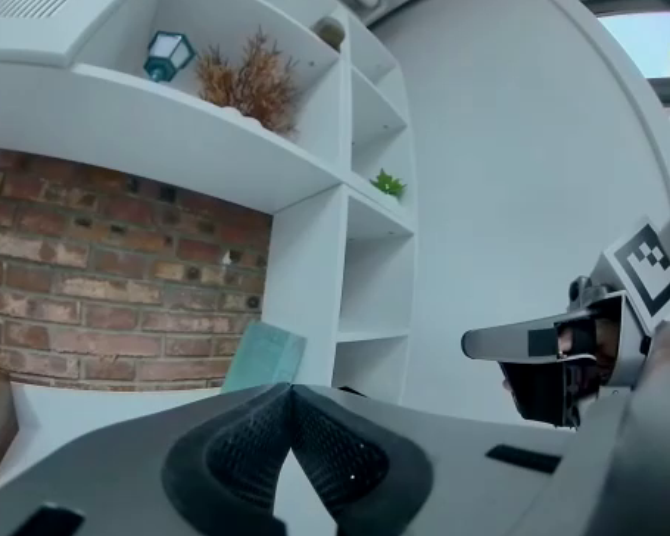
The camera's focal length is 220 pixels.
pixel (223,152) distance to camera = 27.0cm.
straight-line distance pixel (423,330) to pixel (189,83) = 77.9cm.
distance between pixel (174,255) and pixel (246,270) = 18.7cm.
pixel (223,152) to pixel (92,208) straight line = 32.4cm.
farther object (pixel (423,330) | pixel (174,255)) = Pixel (423,330).
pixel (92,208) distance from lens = 27.5cm.
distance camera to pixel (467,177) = 57.9cm.
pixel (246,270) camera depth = 54.6cm.
